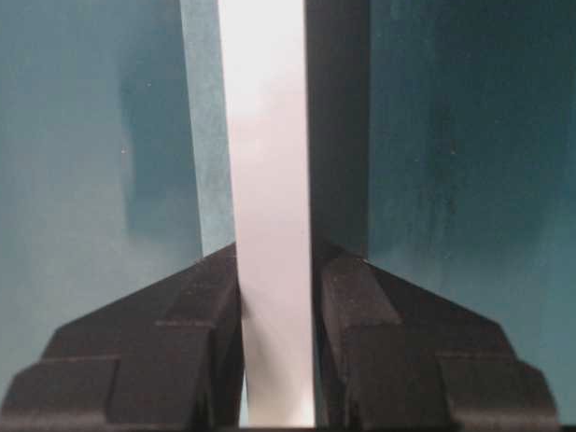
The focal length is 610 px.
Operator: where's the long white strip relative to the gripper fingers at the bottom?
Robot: The white strip runs between the gripper fingers.
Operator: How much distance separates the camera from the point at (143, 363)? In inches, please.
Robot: I'd say 3.1 inches.
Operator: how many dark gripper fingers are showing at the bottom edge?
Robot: Two
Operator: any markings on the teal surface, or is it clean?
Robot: It has small specks and some darker smudges on it.
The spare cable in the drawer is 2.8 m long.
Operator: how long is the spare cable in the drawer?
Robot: 2.8 m
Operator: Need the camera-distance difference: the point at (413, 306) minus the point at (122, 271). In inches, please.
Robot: About -3.0 inches.
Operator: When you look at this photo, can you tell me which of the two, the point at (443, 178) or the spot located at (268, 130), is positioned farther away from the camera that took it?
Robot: It would be the point at (443, 178).
